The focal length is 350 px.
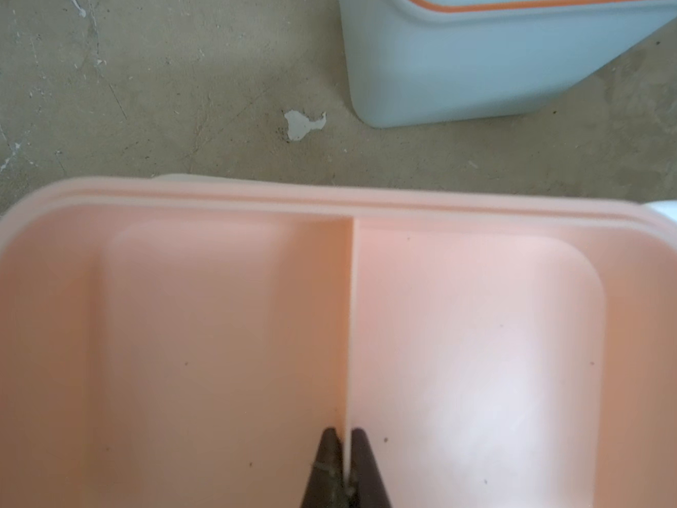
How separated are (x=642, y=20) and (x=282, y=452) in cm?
21.9

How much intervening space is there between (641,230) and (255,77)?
0.241 m

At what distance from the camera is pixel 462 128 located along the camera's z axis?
0.848 ft

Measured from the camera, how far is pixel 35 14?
0.792 ft

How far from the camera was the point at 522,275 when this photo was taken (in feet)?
0.359

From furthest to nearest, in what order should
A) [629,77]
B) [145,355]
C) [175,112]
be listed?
[629,77] → [175,112] → [145,355]

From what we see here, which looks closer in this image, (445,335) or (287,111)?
(445,335)

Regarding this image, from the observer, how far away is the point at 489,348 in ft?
0.366

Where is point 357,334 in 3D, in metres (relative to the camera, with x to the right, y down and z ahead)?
(0.006, 0.024, 0.110)

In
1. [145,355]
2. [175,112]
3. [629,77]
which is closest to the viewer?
[145,355]

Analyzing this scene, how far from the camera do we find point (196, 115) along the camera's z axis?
246 mm

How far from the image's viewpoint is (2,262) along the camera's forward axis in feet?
0.262

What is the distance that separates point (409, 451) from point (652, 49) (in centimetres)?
34.9

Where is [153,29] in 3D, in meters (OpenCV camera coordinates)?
(-0.130, -0.149, 0.246)

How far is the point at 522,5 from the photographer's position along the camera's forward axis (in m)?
0.128

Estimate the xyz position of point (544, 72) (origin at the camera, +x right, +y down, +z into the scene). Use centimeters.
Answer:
(11.3, -9.3, 18.8)

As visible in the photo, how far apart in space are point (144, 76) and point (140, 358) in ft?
0.699

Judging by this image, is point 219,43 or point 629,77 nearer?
point 219,43

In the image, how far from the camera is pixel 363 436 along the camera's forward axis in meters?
0.088

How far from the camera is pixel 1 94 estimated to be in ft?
0.782

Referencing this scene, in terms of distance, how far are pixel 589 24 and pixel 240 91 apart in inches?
8.08

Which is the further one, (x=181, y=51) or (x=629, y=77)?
(x=629, y=77)

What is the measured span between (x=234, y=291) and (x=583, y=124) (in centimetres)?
29.1
